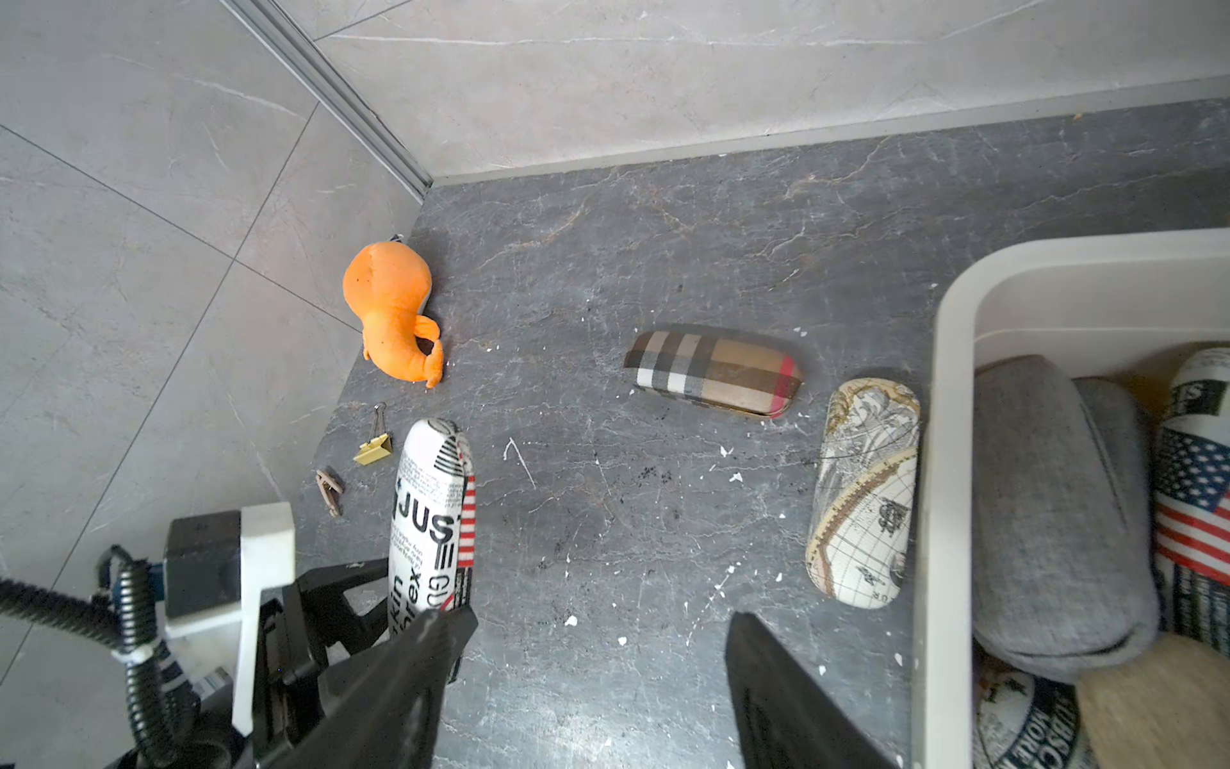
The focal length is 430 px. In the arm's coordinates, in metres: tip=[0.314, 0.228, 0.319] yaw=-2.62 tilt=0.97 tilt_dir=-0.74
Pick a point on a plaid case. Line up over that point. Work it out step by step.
Plaid case: at (715, 372)
Where the gripper would land: (747, 613)
Offset right in the image ~ 0.002 m
Offset up in the image ~ 0.181 m
Image right, in the arm's axes = (cos(yaw), sin(yaw)) = (cos(-2.62), sin(-2.62)) = (-0.867, -0.498)
Image up, in the arm's axes = (-sin(yaw), cos(yaw)) = (0.498, -0.867)
Move = offset right * image right + offset up * image up = 0.002 * (-0.867, -0.498) + 0.181 * (0.498, -0.867) = (0.088, -0.158) m
Goal = tip + move = (0.314, 0.228) + (0.088, -0.158) = (0.402, 0.070) m
Length of the move = sqrt(0.088**2 + (-0.158)**2) = 0.181 m
Lined up already (within 0.02 m)? 0.181 >= 0.02, so no
